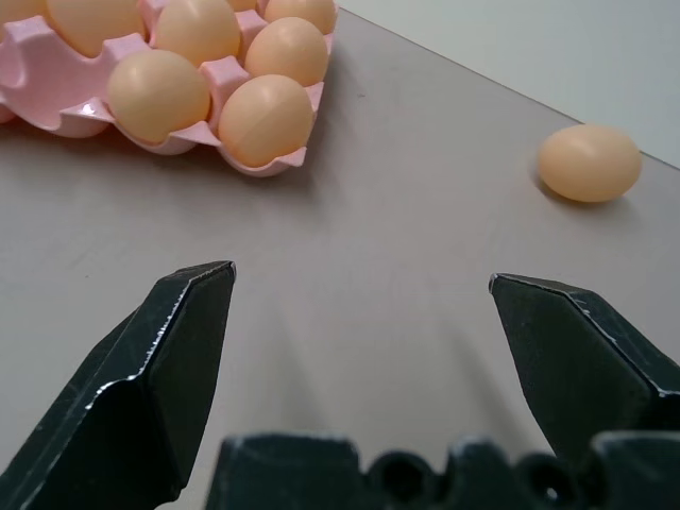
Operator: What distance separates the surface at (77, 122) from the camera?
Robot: About 17.9 cm
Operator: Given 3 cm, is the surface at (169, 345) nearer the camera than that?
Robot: No
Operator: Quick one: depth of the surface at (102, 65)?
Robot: About 19.8 cm
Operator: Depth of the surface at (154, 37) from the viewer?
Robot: About 21.3 cm
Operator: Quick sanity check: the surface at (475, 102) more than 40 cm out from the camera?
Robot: No
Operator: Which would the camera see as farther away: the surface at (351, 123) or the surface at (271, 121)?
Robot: The surface at (351, 123)
